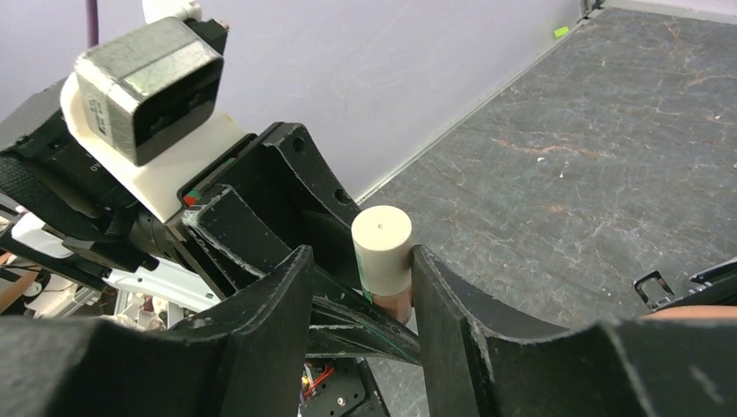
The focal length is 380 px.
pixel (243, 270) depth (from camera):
157 mm
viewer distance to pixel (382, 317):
166 mm
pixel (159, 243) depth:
217 mm
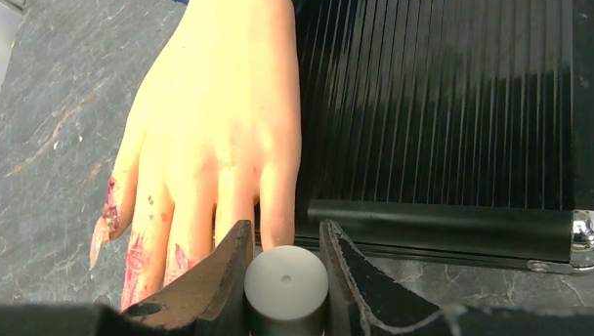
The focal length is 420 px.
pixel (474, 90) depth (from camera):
161 mm
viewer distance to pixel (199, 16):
183 mm
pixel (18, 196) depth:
471 mm
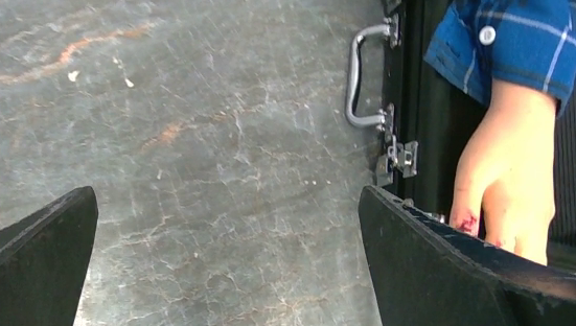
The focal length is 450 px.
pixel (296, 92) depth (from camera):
424 mm
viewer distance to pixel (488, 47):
363 mm
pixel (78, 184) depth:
346 mm
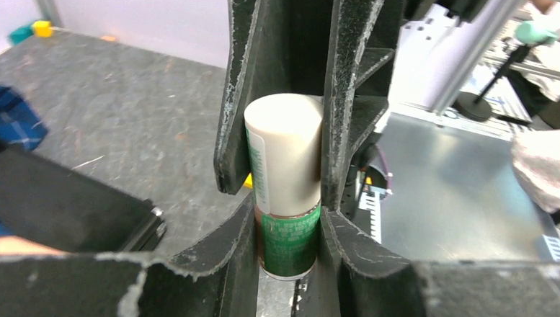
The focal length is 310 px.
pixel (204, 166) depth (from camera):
574 mm
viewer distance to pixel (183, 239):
477 mm
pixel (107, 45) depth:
770 mm
